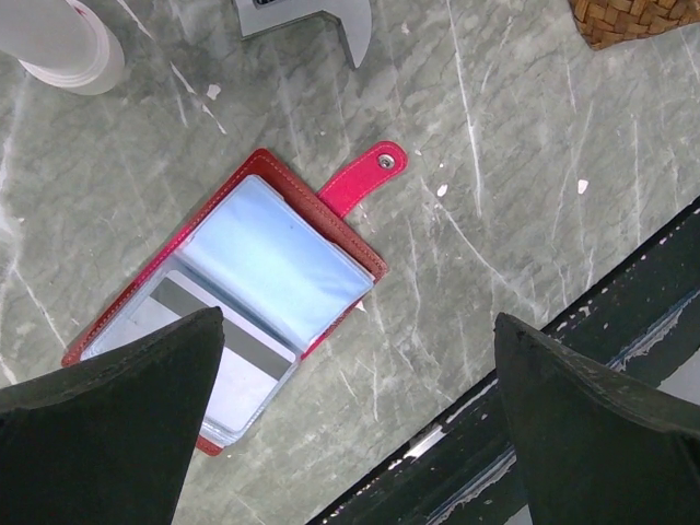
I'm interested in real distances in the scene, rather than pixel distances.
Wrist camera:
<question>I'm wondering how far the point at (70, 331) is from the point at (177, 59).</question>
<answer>154 millimetres</answer>
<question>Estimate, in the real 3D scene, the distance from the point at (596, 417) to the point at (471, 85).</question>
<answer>245 millimetres</answer>
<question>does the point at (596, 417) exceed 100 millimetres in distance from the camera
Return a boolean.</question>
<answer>false</answer>
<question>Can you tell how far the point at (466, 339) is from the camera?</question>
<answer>325 millimetres</answer>
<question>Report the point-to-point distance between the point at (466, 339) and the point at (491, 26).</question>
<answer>200 millimetres</answer>
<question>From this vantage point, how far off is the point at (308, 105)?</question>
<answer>260 millimetres</answer>
